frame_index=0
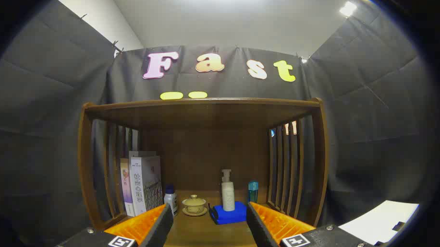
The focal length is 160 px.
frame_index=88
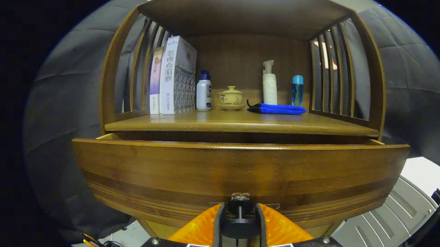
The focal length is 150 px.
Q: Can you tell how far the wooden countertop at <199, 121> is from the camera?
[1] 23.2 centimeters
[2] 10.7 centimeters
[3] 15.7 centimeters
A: 1
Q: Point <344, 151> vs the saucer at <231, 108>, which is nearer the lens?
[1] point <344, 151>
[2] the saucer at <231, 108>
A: 1
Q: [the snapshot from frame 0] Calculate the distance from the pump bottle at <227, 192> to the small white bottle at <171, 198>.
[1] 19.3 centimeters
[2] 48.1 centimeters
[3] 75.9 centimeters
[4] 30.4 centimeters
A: 1
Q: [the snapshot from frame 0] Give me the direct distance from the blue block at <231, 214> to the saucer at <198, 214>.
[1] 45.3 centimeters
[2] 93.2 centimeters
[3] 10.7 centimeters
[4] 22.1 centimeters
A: 3
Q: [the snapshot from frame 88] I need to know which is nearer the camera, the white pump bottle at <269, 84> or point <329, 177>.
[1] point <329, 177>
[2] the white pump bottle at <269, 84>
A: 1
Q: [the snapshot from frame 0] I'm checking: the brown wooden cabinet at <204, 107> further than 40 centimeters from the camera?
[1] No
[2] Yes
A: 1
